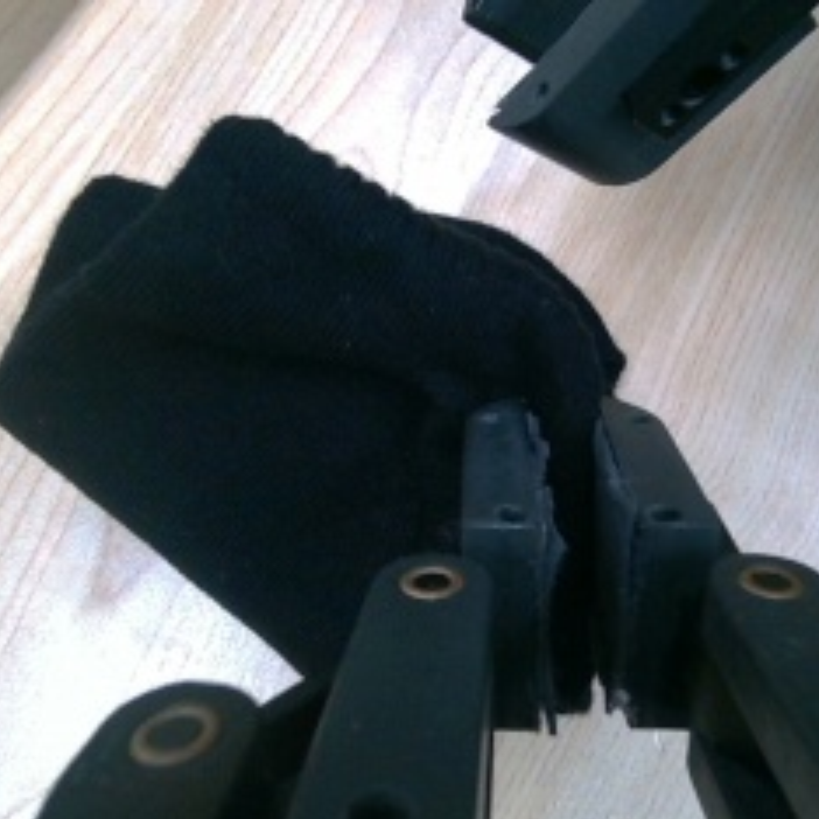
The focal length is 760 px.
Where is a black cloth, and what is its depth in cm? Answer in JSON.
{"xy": [274, 327], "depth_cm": 8.9}
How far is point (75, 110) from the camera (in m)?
0.155
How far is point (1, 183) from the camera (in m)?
0.152
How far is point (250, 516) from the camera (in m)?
0.093
